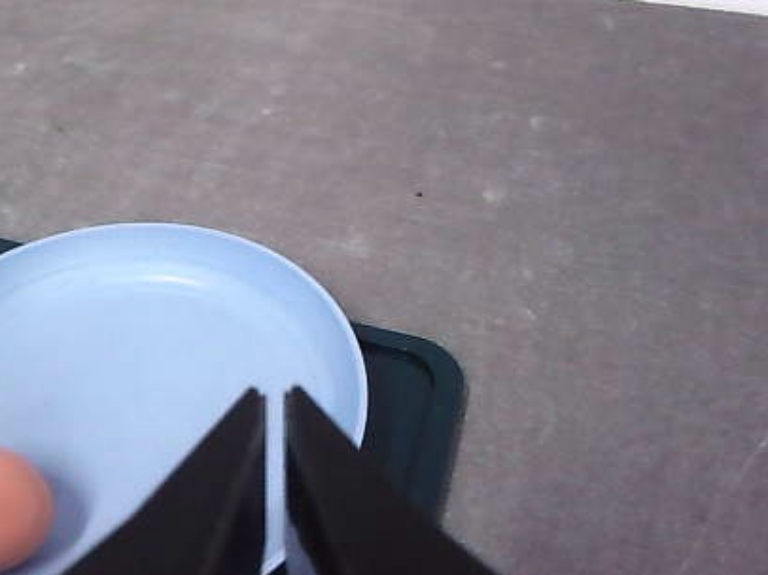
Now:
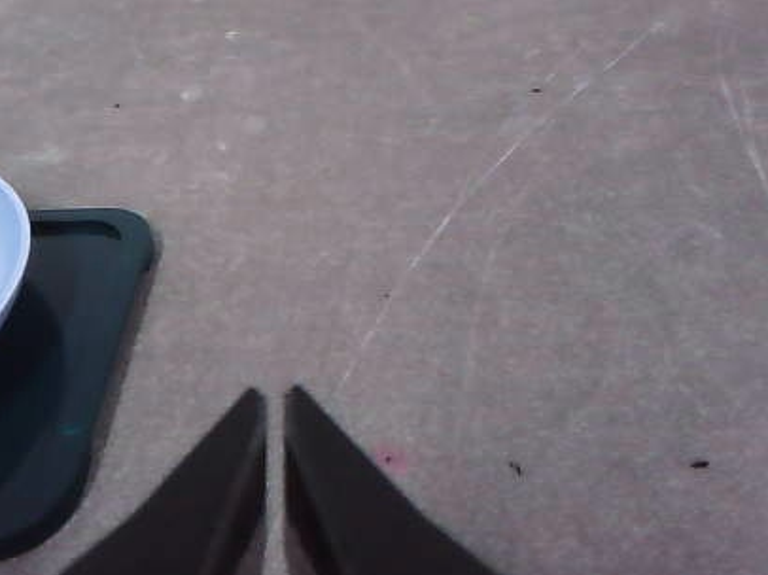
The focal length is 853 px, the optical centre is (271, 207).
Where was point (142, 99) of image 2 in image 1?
[445, 191]
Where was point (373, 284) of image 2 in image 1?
[689, 500]
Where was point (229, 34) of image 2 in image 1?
[534, 121]
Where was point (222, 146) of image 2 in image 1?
[527, 273]
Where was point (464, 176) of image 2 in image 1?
out of view
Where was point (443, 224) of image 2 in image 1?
[767, 439]
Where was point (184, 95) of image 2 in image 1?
[487, 195]
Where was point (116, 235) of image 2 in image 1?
[428, 373]
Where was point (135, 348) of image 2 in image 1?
[446, 515]
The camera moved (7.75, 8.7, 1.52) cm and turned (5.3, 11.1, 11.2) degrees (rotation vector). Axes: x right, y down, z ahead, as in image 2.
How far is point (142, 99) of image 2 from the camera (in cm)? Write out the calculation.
Match in image 1: (445, 191)
Lens distortion: small
Corrected for the turn = (445, 191) rotated by (-5.3, -11.1, -11.2) degrees = (280, 252)
Shift in y = 252 - 99 = 153 px
Pixels from centre = 252 - 207 = 45 px
Depth = (focal length * move down - pixels from centre * move ahead) / shift = (853 * 8.7 - 45 * 1.52) / 153 = (7421.1 - 68.4) / 153 = 7352.7 / 153 = 48.1 cm
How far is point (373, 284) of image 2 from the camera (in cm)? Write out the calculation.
Match in image 1: (689, 500)
Lens distortion: small
Corrected for the turn = (689, 500) rotated by (-5.3, -11.1, -11.2) degrees = (562, 496)
Shift in y = 496 - 284 = 212 px
Pixels from centre = 496 - 207 = 289 px
Depth = (focal length * move down - pixels from centre * move ahead) / shift = (853 * 8.7 - 289 * 1.52) / 212 = (7421.1 - 439.28) / 212 = 6981.82 / 212 = 32.9 cm
